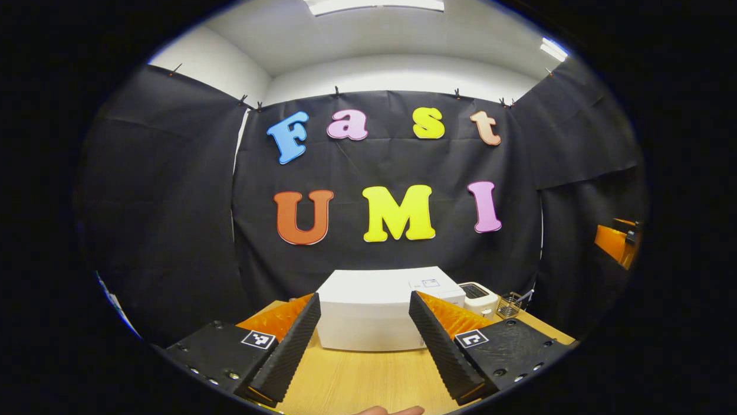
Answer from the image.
1. I'd like to know which is nearer the camera: the point at <286, 299> or the point at <443, 99>.
the point at <286, 299>
2. I'd like to know which is nearer the camera: the point at <339, 160> or the point at <325, 80>.
the point at <339, 160>
3. I'd like to know which is nearer the camera: the point at <283, 84> or the point at <281, 329>.
the point at <281, 329>
4. Please tell me the depth of the point at <398, 219> as seen from the camera. I need it in centimeters.
88.0 cm
5. Can you estimate how far the point at <339, 160> is from the point at <398, 219>? I need it in centimeters.
44.1 cm
6. Let me check the distance from the point at <443, 99> to the point at <325, 80>. I need it in centimeters.
96.5 cm
7. Checking: how far is the point at <286, 299> from the point at <281, 329>? I need it in centimeters.
94.1 cm
